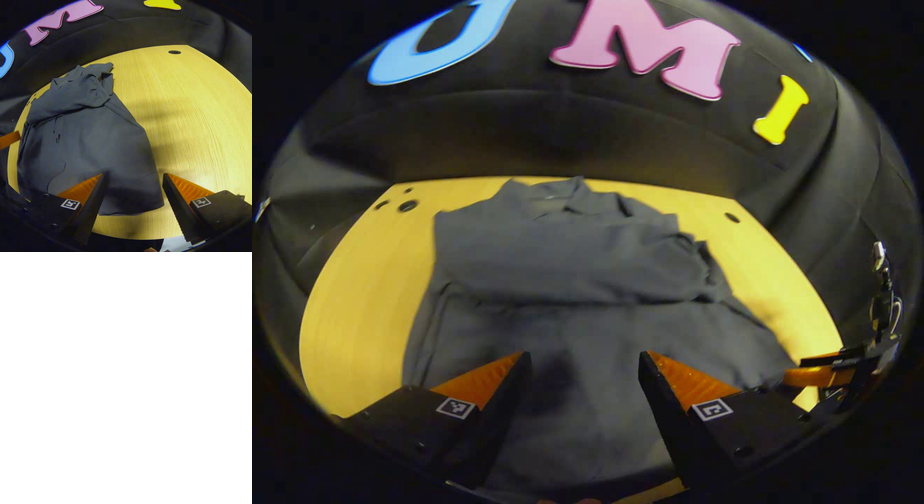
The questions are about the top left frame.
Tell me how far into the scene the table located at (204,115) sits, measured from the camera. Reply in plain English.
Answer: It's roughly 17.9cm from the lens.
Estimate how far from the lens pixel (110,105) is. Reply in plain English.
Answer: Looks like 25.9cm.
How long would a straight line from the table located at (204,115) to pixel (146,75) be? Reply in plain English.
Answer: Looks like 21.3cm.
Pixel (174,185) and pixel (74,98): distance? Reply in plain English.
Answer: approx 31.9cm
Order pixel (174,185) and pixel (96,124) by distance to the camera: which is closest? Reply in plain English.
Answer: That would be pixel (174,185).
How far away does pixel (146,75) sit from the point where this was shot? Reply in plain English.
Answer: Roughly 30.1cm.
